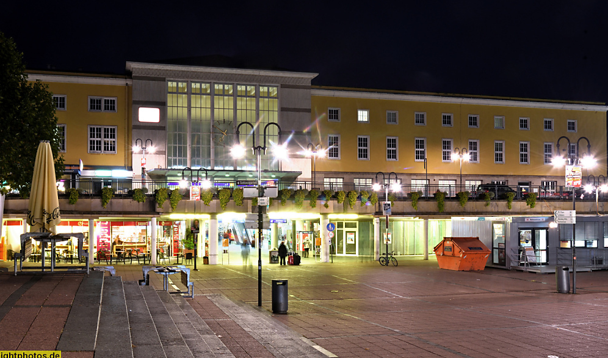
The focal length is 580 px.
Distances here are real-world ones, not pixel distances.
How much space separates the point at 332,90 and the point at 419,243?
1563 cm

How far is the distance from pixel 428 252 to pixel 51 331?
34.2 meters

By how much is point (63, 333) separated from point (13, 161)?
14693mm

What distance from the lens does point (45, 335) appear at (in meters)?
7.93

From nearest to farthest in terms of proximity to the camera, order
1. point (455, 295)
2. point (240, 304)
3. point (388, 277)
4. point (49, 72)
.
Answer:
point (240, 304), point (455, 295), point (388, 277), point (49, 72)

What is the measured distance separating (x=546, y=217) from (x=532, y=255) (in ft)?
7.81

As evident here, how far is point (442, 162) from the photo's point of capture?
5247cm

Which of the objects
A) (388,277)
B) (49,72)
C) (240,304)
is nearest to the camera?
(240,304)

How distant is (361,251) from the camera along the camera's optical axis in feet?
132

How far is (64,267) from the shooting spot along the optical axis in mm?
18768

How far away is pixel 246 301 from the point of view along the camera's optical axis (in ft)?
60.2

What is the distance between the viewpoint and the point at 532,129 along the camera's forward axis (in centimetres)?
5514

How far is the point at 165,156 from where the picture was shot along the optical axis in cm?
4565

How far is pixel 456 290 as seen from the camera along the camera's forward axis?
22.2 metres

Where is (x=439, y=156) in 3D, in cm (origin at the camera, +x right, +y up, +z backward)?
(1240, 203, -5247)

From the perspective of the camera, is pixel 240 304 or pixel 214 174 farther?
pixel 214 174

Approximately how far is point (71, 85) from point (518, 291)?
36484 mm

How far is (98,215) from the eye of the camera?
107 feet

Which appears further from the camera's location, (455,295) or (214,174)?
(214,174)

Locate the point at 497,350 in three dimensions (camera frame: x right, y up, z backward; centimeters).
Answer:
(367, -327, -1092)

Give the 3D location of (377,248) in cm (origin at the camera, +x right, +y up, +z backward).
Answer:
(485, -457, -3793)

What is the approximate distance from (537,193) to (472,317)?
2499 centimetres

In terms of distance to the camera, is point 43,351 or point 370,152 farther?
point 370,152
